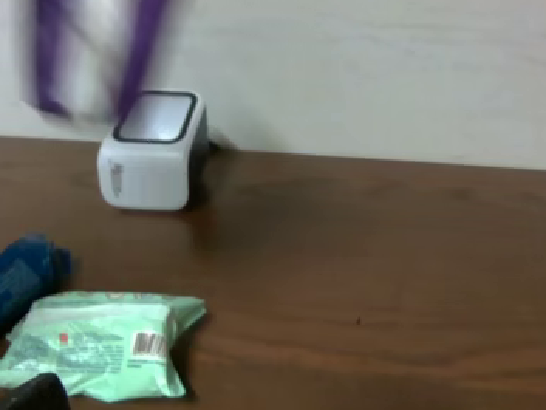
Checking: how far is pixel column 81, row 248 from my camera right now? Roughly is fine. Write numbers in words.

forty-five centimetres

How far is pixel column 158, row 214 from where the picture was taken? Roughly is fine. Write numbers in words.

fifty-one centimetres

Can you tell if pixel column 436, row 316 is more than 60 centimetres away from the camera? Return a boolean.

false

